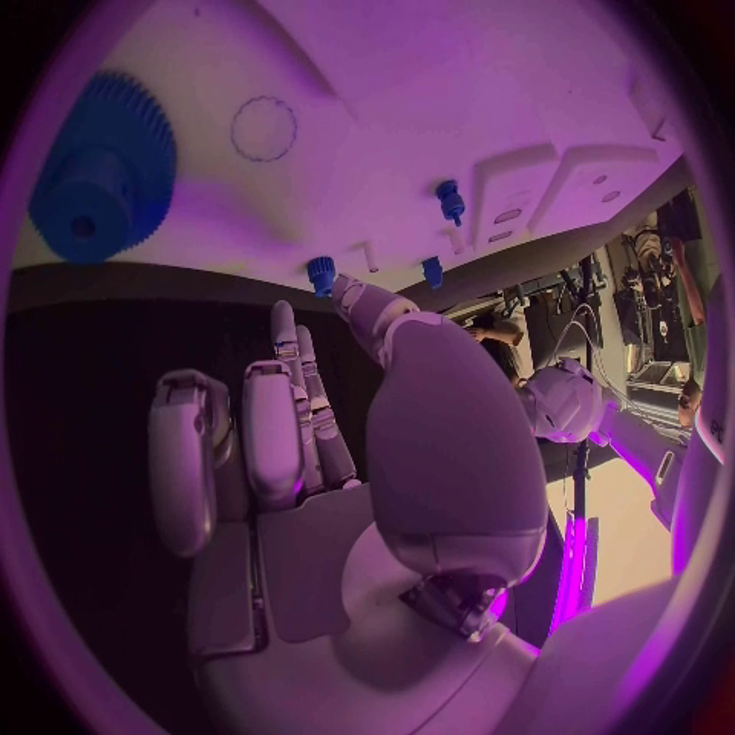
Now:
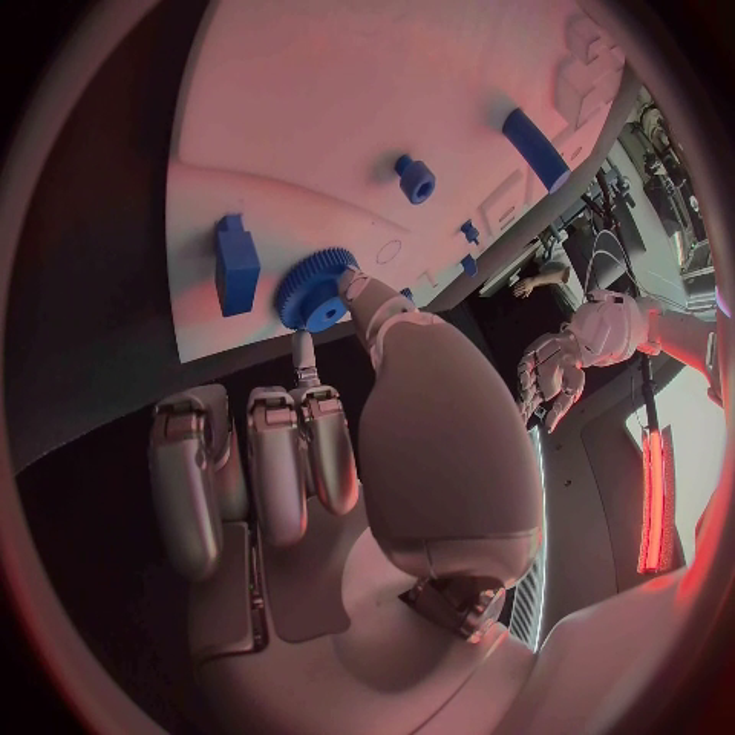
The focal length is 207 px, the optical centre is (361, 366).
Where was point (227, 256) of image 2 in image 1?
moved
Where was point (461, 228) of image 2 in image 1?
[438, 190]
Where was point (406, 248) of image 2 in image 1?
[318, 155]
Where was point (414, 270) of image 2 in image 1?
[340, 226]
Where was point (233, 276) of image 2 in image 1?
moved
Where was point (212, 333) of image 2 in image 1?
out of view
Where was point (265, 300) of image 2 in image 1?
out of view
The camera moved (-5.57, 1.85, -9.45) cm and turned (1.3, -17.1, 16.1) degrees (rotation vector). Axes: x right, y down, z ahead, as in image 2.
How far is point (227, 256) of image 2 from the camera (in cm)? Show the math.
In image 1: it moved, so can't triangulate
Depth by eye ~ 5.9 cm
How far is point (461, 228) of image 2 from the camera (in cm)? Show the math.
In image 1: (438, 190)
Lens distortion: too large to triangulate
Depth by eye ~ 18.7 cm
